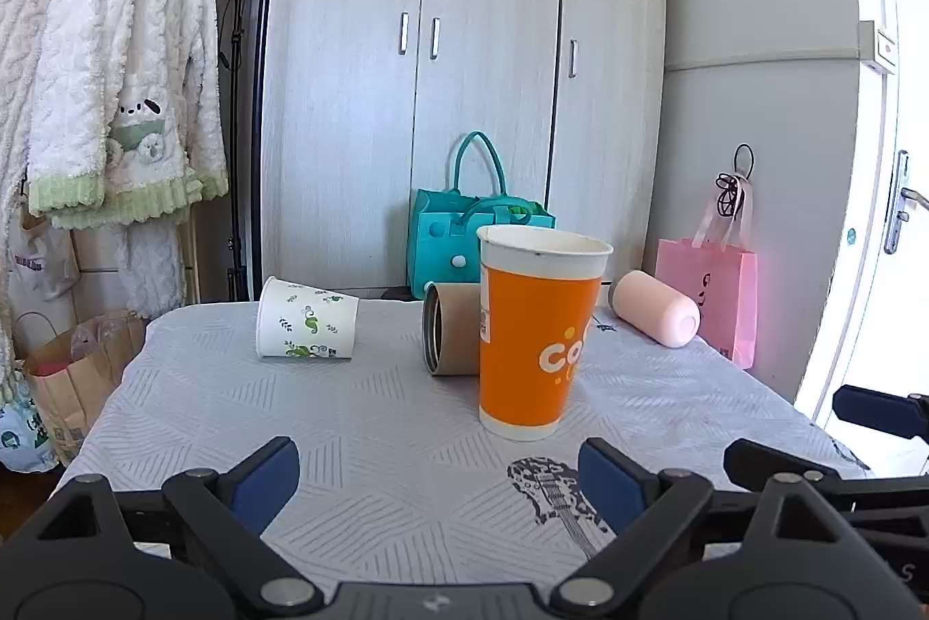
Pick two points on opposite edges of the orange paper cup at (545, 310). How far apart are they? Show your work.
Real size ≈ 14.5 cm
Edge pixels: (545, 227), (546, 435)
Size in pixels = √((546 - 545)² + (435 - 227)²) = 208 px
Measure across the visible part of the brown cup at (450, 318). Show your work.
Real size ≈ 7.5 cm
Edge pixels: (450, 282), (450, 376)
Size in pixels = 376 - 282 = 94 px
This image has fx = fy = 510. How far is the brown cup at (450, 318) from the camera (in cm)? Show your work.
Distance from the camera = focal length · real size / size in pixels = 510 · 7.5 / 94 = 40.7 cm
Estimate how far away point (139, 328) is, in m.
1.031
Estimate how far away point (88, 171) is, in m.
0.544
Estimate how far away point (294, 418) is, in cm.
34.5
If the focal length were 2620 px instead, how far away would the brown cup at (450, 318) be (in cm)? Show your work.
Distance from the camera = focal length · real size / size in pixels = 2620 · 7.5 / 94 = 209.0 cm
